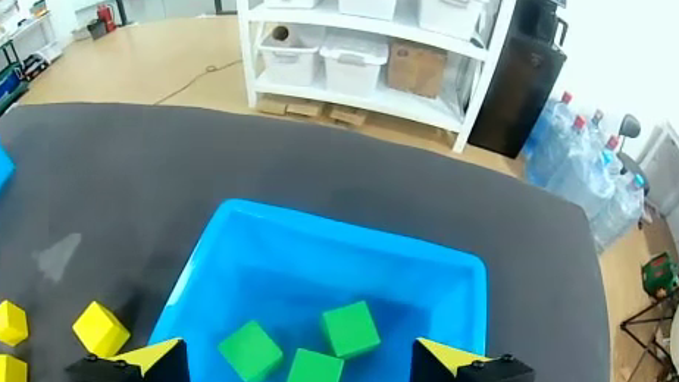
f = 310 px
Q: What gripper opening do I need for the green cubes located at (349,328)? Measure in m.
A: 0.031
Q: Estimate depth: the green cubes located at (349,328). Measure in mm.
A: 181
